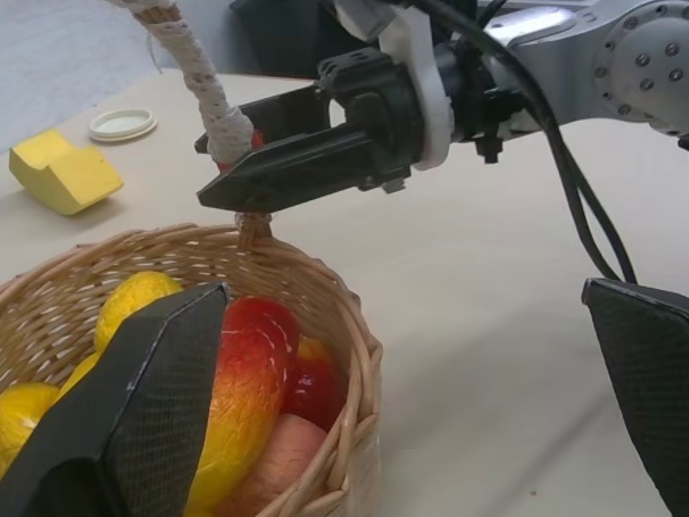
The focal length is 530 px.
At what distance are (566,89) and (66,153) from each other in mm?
489

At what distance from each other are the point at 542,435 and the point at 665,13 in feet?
0.701

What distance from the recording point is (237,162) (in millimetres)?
220

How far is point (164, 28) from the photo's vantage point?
0.619ft

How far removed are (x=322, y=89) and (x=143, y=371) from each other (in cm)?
20.0

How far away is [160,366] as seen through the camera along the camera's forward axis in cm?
7.0

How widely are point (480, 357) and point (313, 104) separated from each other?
18.4cm

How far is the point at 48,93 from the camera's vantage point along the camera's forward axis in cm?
69.1

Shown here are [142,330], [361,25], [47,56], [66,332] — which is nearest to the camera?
[142,330]

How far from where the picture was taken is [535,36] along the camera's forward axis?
0.757 ft

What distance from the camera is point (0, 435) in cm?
23.0

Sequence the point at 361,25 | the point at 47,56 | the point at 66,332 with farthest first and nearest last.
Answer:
the point at 47,56
the point at 66,332
the point at 361,25

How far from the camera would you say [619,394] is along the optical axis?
9.1cm

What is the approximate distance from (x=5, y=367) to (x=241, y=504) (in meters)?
0.141

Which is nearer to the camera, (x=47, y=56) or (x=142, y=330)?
(x=142, y=330)

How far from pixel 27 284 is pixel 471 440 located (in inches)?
9.76

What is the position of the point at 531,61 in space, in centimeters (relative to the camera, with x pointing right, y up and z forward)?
(8.3, 8.7, 23.1)

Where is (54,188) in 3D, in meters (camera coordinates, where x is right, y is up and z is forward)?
(-0.279, 0.067, 0.503)

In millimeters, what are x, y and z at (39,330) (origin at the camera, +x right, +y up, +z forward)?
(-160, -38, 273)

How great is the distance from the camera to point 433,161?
0.778ft

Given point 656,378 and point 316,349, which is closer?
point 656,378

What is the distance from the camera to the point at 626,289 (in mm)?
90

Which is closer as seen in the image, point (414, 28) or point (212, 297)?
point (212, 297)
